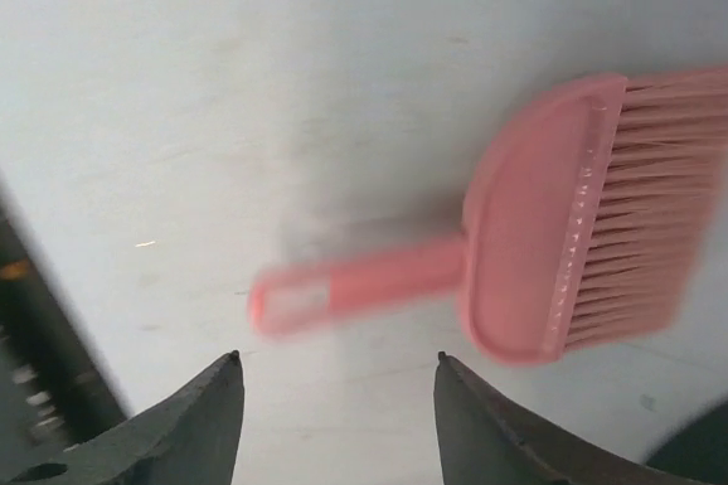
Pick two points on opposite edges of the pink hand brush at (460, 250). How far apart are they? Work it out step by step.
Physical size: about 19.9 cm
Edge pixels: (249, 312), (722, 174)
Size in pixels = sqrt((722 - 249)^2 + (312 - 174)^2) = 493 px
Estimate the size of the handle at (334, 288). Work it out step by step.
Physical size: about 8.7 cm
Edge pixels: (250, 310), (464, 256)
Size in pixels = sqrt((464 - 250)^2 + (310 - 256)^2) = 221 px
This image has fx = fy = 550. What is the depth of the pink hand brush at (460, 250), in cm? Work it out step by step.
Depth = focal length * physical size / size in pixels = 550 * 19.9 / 493 = 22.2 cm
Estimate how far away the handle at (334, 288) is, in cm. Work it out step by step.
Depth = focal length * physical size / size in pixels = 550 * 8.7 / 221 = 21.7 cm
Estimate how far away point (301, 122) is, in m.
0.183
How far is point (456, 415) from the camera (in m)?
0.117
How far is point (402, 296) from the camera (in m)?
0.220
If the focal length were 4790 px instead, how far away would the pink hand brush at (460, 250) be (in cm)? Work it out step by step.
Depth = focal length * physical size / size in pixels = 4790 * 19.9 / 493 = 193.3 cm
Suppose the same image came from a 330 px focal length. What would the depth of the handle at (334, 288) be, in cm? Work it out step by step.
Depth = focal length * physical size / size in pixels = 330 * 8.7 / 221 = 13.0 cm
